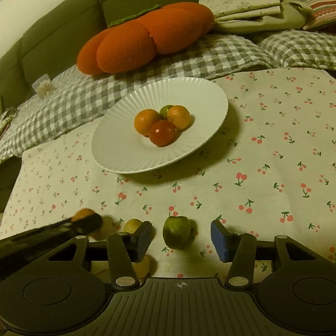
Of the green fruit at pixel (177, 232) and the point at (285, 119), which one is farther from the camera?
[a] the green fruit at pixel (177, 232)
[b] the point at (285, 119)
b
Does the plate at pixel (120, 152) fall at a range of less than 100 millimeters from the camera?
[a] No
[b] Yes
a
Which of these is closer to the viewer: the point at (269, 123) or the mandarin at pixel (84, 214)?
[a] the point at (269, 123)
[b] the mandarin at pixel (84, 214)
b
